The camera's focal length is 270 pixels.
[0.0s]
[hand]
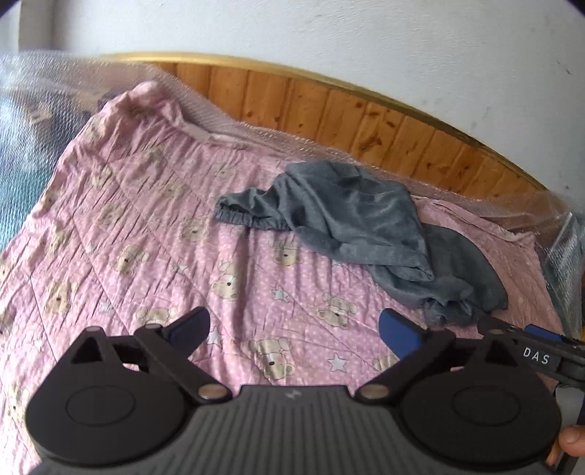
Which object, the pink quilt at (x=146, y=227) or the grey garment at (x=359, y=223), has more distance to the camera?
The grey garment
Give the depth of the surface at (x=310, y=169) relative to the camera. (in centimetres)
51.2 cm
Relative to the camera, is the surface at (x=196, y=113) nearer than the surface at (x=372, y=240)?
No
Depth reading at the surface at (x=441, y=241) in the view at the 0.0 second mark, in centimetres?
54.0 cm
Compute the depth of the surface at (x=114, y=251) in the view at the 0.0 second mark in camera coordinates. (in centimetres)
36.9 cm
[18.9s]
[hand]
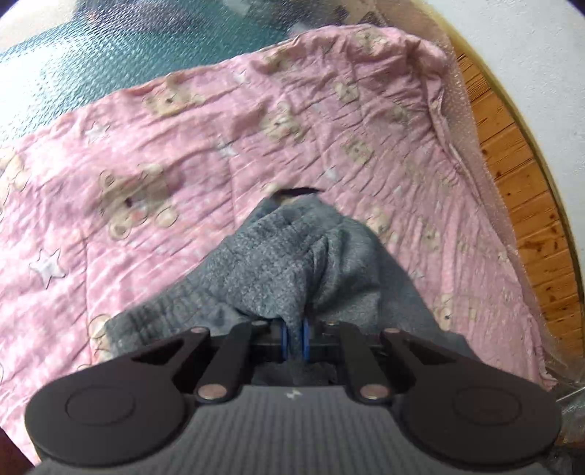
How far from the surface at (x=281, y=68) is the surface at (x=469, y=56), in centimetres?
41.3 cm
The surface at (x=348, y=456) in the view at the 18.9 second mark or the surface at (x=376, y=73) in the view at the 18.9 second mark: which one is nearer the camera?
The surface at (x=348, y=456) in the view at the 18.9 second mark
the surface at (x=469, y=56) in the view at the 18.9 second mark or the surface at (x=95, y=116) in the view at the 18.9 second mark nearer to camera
The surface at (x=95, y=116) in the view at the 18.9 second mark
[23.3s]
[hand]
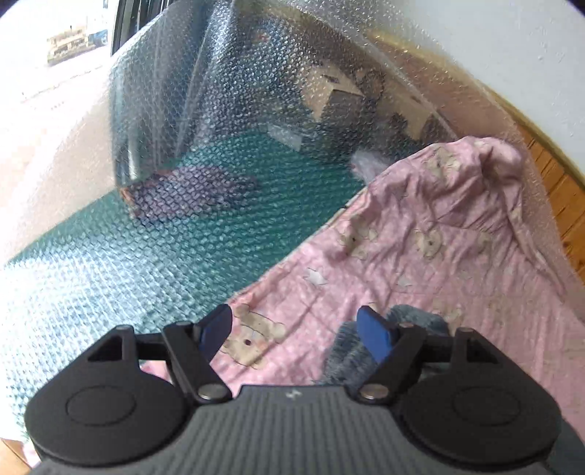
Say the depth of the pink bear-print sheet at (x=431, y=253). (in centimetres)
35.0 cm
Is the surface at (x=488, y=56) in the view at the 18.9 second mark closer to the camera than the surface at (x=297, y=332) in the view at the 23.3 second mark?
No
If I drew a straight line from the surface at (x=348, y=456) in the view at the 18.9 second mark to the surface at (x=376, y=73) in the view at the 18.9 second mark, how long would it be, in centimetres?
50.7 cm
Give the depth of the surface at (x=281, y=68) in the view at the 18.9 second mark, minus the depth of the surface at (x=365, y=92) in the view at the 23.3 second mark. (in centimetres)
-6.4 cm
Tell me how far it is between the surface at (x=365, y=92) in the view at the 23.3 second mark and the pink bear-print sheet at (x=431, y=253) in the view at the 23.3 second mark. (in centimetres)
28.1 cm
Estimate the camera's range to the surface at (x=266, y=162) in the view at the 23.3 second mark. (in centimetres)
37.7 cm
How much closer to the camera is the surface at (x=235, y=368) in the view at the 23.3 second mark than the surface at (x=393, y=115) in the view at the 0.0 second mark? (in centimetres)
32.4 cm
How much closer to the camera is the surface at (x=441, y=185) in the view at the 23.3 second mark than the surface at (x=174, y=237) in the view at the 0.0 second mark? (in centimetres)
6.5 cm
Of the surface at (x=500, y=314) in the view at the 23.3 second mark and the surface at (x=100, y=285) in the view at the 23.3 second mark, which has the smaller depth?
The surface at (x=100, y=285) in the view at the 23.3 second mark
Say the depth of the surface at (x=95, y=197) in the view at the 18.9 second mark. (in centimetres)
15.8 cm
